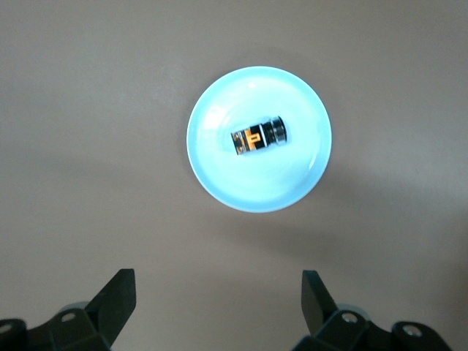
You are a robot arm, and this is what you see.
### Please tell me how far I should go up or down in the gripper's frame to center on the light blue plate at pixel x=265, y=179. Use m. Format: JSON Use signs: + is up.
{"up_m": 0.042}

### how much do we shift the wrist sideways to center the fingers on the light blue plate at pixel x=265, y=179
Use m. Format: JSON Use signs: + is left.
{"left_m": -0.050}

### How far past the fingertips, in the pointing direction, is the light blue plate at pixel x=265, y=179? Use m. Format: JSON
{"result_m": 0.225}

